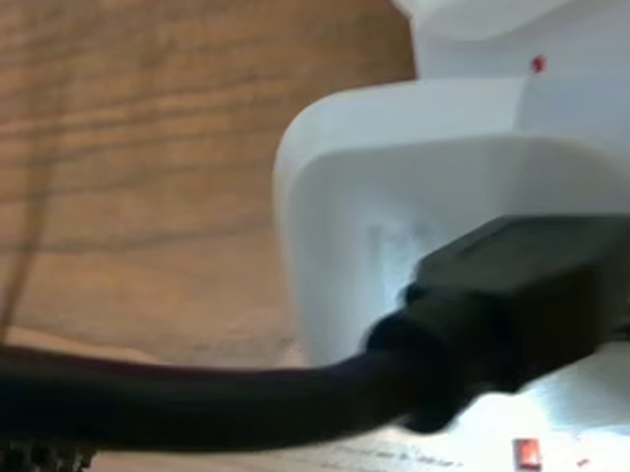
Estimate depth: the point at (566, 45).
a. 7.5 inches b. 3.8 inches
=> b
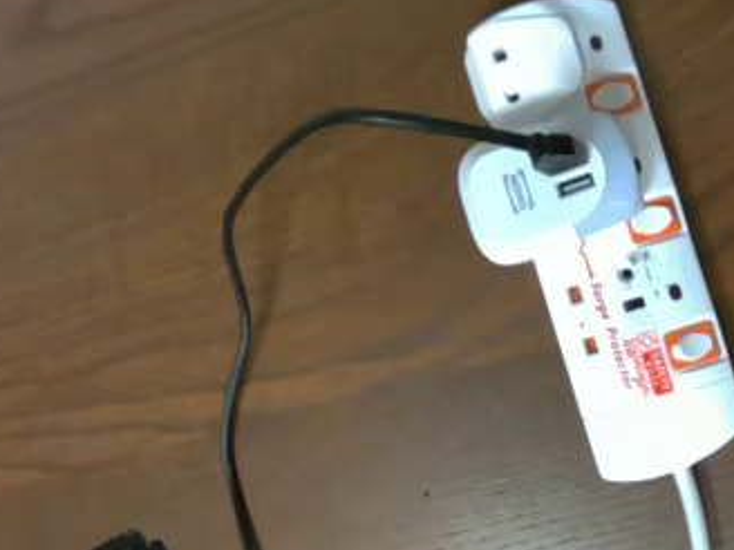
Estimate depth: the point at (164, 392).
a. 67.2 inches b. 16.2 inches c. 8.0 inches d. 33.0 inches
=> b
